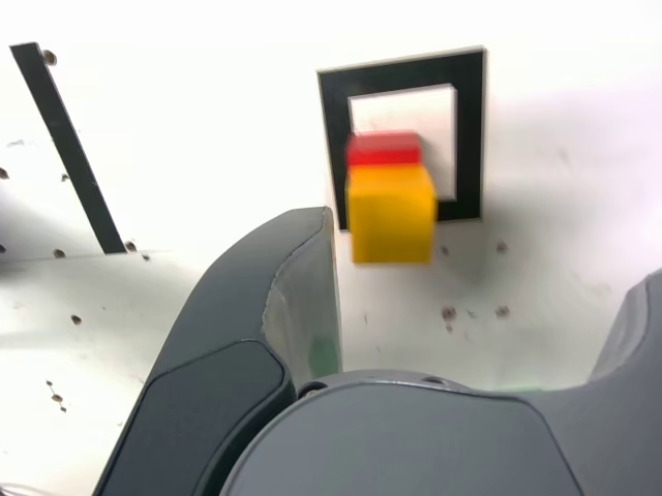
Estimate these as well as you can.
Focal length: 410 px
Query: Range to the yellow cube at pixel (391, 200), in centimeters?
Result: 18.8 centimeters
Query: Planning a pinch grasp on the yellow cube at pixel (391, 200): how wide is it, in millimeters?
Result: 41 millimeters
